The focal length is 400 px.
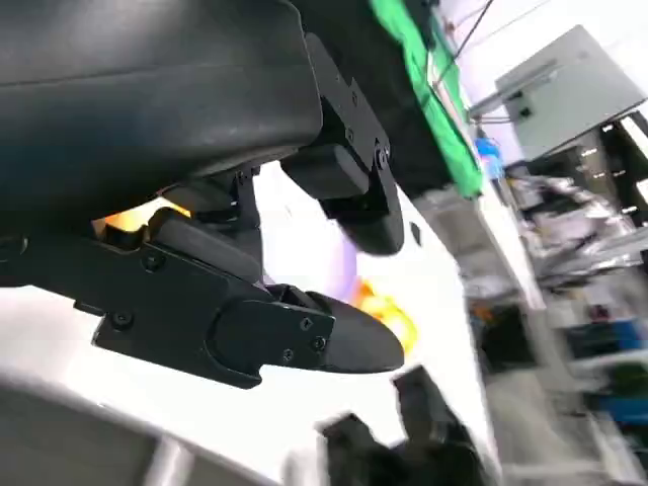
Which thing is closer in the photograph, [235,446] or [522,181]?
[235,446]

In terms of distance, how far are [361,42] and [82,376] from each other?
856 millimetres

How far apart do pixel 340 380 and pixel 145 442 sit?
7.99 inches

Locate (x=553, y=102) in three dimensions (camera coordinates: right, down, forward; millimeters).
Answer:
(714, -454, 1259)

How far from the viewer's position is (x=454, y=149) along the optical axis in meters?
0.93

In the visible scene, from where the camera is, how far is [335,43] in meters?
0.87

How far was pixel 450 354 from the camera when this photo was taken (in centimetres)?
65.3

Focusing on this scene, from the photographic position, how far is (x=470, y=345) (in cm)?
76.9

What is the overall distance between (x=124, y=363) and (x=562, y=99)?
56.07 inches

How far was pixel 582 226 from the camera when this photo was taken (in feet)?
6.41

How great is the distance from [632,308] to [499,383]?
7.904ft

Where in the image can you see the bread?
[143, 216]

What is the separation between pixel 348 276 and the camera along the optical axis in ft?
1.41

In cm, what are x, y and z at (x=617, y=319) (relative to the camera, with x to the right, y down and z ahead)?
(267.2, 69.9, 366.2)

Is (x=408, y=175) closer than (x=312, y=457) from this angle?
No

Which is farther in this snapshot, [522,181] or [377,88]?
[522,181]

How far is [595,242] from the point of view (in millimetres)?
1865

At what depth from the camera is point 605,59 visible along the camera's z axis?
1.19 meters
